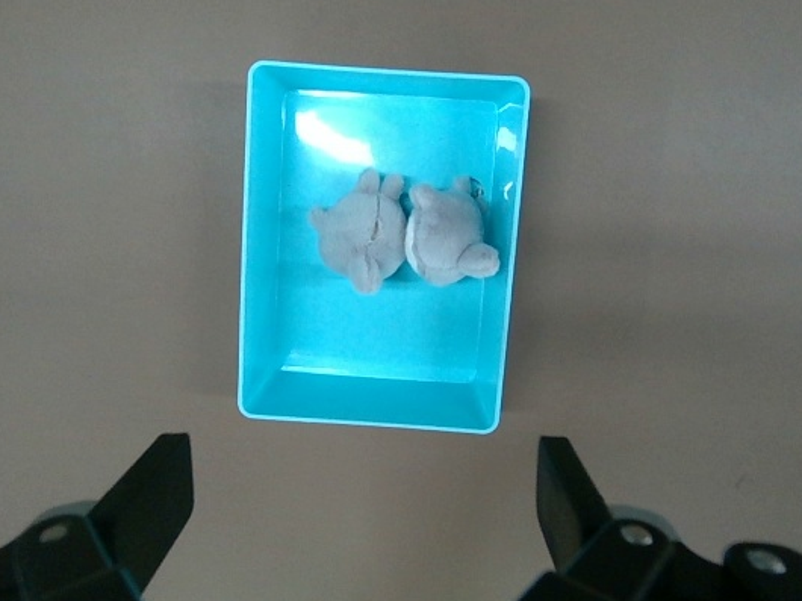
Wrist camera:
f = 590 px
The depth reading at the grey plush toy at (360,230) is 548mm.
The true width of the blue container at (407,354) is 246mm.
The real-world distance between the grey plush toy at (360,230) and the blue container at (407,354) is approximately 165mm.
